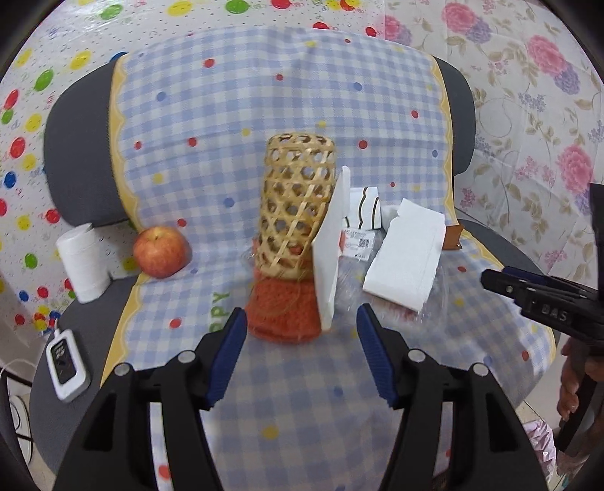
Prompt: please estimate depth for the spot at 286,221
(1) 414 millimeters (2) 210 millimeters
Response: 2

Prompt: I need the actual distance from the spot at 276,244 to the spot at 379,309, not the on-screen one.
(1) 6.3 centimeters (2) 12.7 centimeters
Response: 2

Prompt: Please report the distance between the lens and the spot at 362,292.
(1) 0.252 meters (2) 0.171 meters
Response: 1

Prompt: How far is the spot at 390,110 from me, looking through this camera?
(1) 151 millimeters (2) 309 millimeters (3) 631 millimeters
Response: 2

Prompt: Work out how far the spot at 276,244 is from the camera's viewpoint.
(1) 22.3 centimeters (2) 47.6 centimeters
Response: 1

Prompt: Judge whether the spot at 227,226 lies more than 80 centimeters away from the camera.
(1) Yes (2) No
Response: 2

